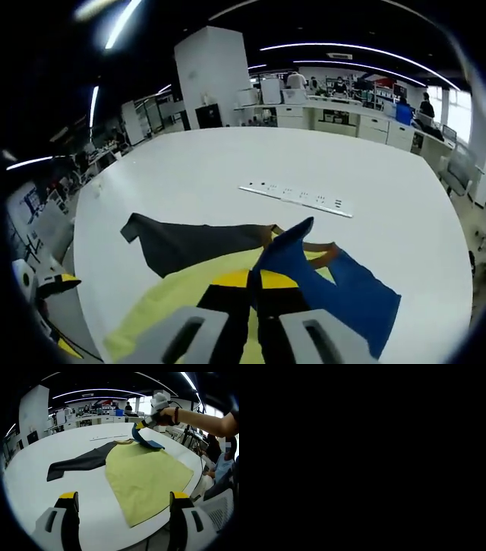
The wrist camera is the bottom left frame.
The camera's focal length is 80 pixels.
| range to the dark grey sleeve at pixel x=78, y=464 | 11 inches. |
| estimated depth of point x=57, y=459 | 12 inches. |
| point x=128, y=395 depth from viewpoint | 211 inches. |
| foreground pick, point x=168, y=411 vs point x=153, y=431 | Point x=168, y=411. |
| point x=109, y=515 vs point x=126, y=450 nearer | Point x=109, y=515. |
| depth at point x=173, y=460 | 14 inches. |
